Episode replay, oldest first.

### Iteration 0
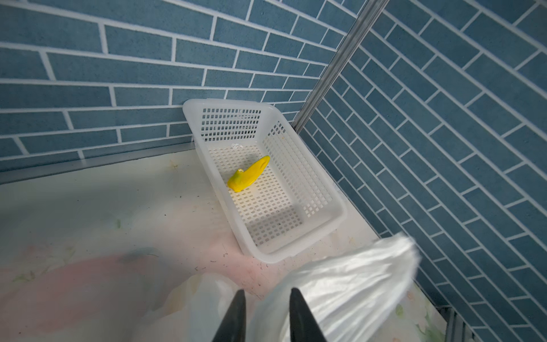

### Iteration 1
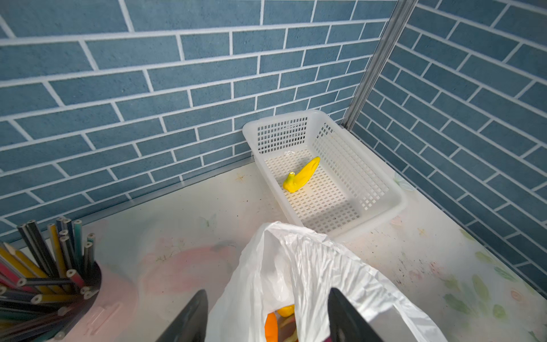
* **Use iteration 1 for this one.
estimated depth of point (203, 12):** 30.1 cm
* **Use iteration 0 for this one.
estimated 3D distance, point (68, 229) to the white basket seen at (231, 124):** 35.5 cm
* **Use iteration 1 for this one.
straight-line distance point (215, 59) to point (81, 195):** 37.5 cm
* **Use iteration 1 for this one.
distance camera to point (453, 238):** 49.7 cm
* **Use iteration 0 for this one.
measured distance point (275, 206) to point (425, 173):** 42.5 cm
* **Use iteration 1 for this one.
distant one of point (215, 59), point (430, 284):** point (430, 284)
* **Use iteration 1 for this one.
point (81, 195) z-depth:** 39.7 cm
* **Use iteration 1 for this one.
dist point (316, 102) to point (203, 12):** 39.1 cm
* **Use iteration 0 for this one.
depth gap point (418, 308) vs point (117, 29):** 26.1 cm
